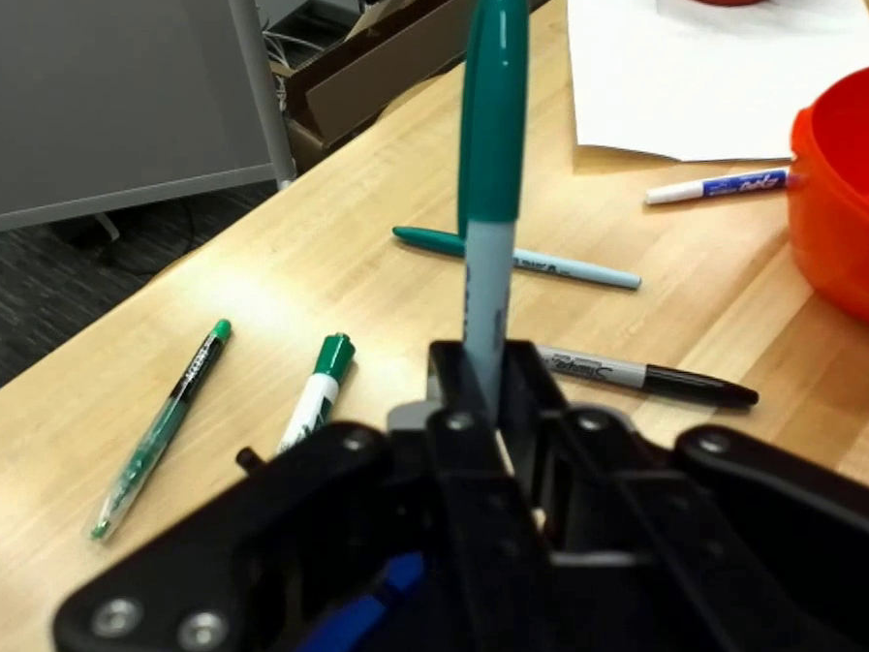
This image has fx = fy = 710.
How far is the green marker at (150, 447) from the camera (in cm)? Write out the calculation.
Physical size: about 13.1 cm
Edge pixels: (96, 539), (227, 320)
Size in the image = sqrt((227 - 96)^2 + (539 - 320)^2) = 255 px
Depth = focal length * physical size / size in the image = 710 * 13.1 / 255 = 36.5 cm
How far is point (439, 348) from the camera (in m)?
0.162
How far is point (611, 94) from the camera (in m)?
0.498
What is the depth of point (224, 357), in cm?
40.0
